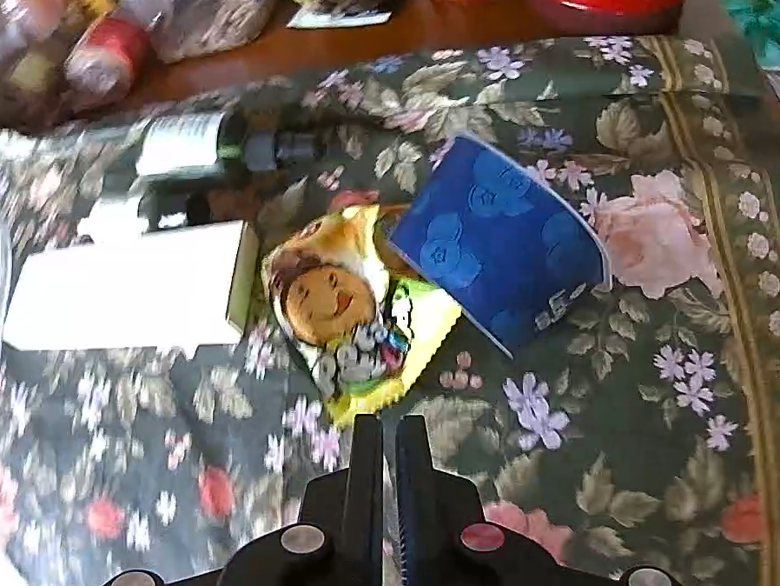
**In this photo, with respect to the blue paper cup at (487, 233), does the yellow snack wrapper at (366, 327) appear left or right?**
left

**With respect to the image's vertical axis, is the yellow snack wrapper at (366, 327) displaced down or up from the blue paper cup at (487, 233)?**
down

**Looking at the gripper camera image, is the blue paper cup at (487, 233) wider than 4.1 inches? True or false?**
False.

